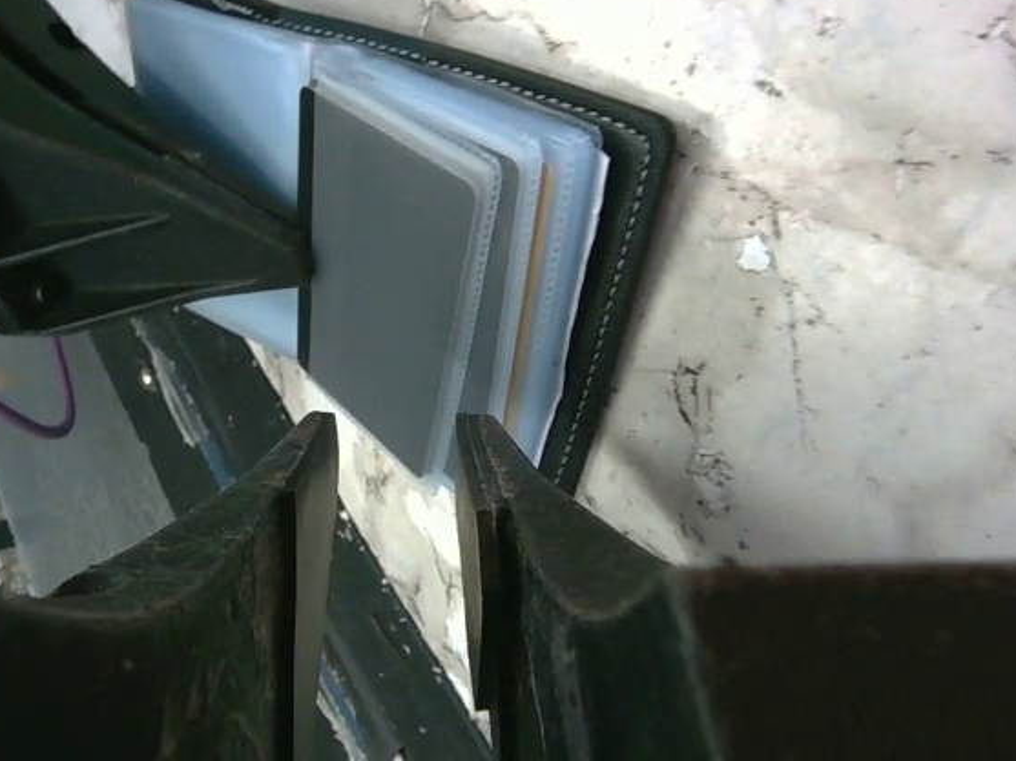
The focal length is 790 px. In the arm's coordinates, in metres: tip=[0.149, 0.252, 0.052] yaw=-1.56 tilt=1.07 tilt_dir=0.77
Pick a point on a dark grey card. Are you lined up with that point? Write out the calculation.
Dark grey card: pixel (396, 294)
Spot straight below the gripper: (504, 400)
Offset right in the image ≈ -0.028 m
Offset up in the image ≈ 0.020 m
Image right, in the arm's axes = (cos(yaw), sin(yaw)) = (cos(-1.56), sin(-1.56)) = (0.011, -1.000)
Image up, in the arm's axes = (-sin(yaw), cos(yaw)) = (1.000, 0.011)
Move = offset right × image right + offset up × image up = -0.028 × (0.011, -1.000) + 0.020 × (1.000, 0.011) = (0.020, 0.028) m
New position = tip + move = (0.149, 0.252) + (0.020, 0.028) = (0.169, 0.280) m
Length of the move = √(0.020² + 0.028²) = 0.034 m
Lined up (within 0.02 m)? 0.034 ≥ 0.02, so no
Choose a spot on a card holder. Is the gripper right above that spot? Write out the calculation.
Card holder: pixel (637, 232)
Spot straight below the gripper: (504, 400)
Offset right in the image ≈ 0.026 m
Offset up in the image ≈ 0.037 m
Image right, in the arm's axes = (cos(yaw), sin(yaw)) = (cos(-1.56), sin(-1.56)) = (0.011, -1.000)
Image up, in the arm's axes = (-sin(yaw), cos(yaw)) = (1.000, 0.011)
Move = offset right × image right + offset up × image up = 0.026 × (0.011, -1.000) + 0.037 × (1.000, 0.011) = (0.037, -0.026) m
New position = tip + move = (0.149, 0.252) + (0.037, -0.026) = (0.186, 0.226) m
Length of the move = √(0.037² + (-0.026)²) = 0.045 m
Lined up (within 0.02 m)? 0.045 ≥ 0.02, so no
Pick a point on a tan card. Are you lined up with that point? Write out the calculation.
Tan card: pixel (529, 291)
Spot straight below the gripper: (504, 400)
Offset right in the image ≈ 0.008 m
Offset up in the image ≈ 0.025 m
Image right, in the arm's axes = (cos(yaw), sin(yaw)) = (cos(-1.56), sin(-1.56)) = (0.011, -1.000)
Image up, in the arm's axes = (-sin(yaw), cos(yaw)) = (1.000, 0.011)
Move = offset right × image right + offset up × image up = 0.008 × (0.011, -1.000) + 0.025 × (1.000, 0.011) = (0.025, -0.008) m
New position = tip + move = (0.149, 0.252) + (0.025, -0.008) = (0.174, 0.244) m
Length of the move = √(0.025² + (-0.008)²) = 0.026 m
Lined up (within 0.02 m)? 0.026 ≥ 0.02, so no
